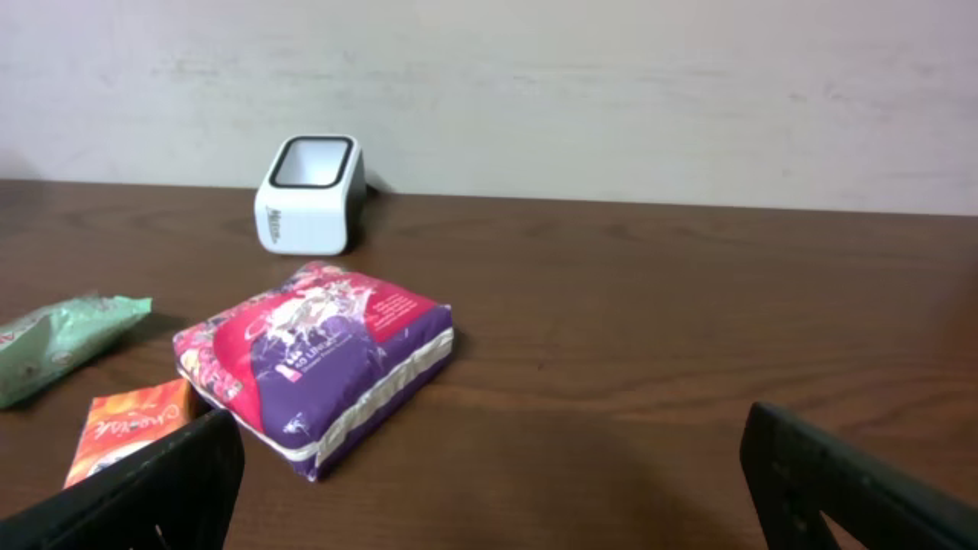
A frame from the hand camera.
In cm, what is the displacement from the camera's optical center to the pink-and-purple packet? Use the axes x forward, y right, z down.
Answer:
[26.9, -9.4, 4.7]
